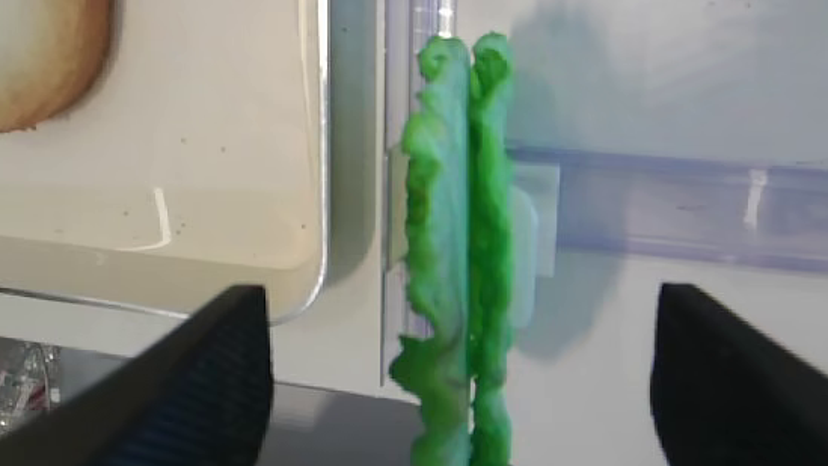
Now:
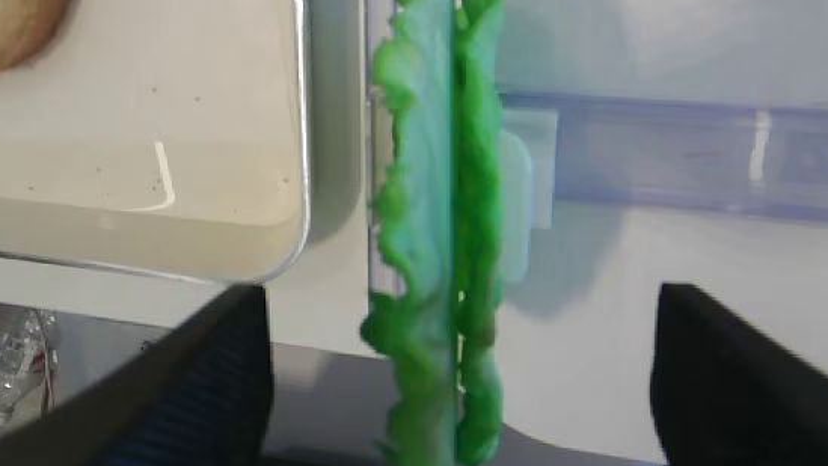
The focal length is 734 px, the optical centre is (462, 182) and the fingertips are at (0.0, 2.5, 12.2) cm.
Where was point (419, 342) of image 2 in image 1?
[441, 381]
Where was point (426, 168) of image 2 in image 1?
[449, 226]
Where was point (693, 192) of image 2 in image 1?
[688, 243]
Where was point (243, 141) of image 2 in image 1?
[263, 188]
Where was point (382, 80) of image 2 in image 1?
[410, 150]
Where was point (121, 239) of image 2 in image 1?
[139, 279]
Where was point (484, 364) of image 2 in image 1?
[496, 403]
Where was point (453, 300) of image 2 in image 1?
[468, 344]
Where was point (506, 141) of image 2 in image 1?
[514, 197]
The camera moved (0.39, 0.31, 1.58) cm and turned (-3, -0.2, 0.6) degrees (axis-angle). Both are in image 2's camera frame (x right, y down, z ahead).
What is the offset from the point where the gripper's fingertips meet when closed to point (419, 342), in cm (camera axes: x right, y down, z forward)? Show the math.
In image 1: (441, 381)
Lens distortion: small
With the camera's turn undone = (441, 381) rotated by (3, 0.2, -0.6) degrees = (446, 340)
Shift in x = 446 - 419 = 27 px
Pixels from centre = 446 - 462 = -16 px
Depth = (focal length * move right - pixels from centre * move ahead) / shift = (734 * 0.39 - (-16) * 1.58) / 27 = (286.26 - (-25.28)) / 27 = 311.54 / 27 = 11.5 cm
Right of the camera = (x - centre x) * depth / focal length = (419 - 462) * 11.5 / 734 = -0.7 cm
Down from the camera = (y - centre y) * depth / focal length = (342 - 182) * 11.5 / 734 = 2.5 cm
Offset = (right, down, depth) - fingertips = (-0.7, 2.5, 11.5) - (0.0, 2.5, 12.2) = (-0.7, 0.0, -0.7) cm
Would the fingertips close on that exact spot? yes
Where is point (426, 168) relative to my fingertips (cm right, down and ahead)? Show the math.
In image 1: (449, 226)
Lens distortion: small
With the camera's turn undone = (449, 226) rotated by (3, 0.2, -0.6) degrees = (452, 188)
Shift in x = 452 - 426 = 26 px
Pixels from centre = 452 - 462 = -10 px
Depth = (focal length * move right - pixels from centre * move ahead) / shift = (734 * 0.39 - (-10) * 1.58) / 26 = (286.26 - (-15.8)) / 26 = 302.06 / 26 = 11.6 cm
Right of the camera = (x - centre x) * depth / focal length = (426 - 462) * 11.6 / 734 = -0.6 cm
Down from the camera = (y - centre y) * depth / focal length = (168 - 182) * 11.6 / 734 = -0.2 cm
Offset = (right, down, depth) - fingertips = (-0.6, -0.2, 11.6) - (0.0, 2.5, 12.2) = (-0.6, -2.7, -0.6) cm
Would the fingertips close on that exact spot? no
